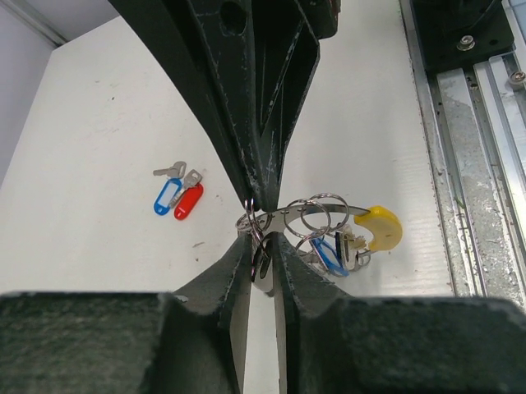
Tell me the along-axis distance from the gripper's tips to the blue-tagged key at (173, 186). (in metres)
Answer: 0.180 m
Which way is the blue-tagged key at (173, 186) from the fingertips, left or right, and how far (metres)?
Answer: 0.112 m to the left
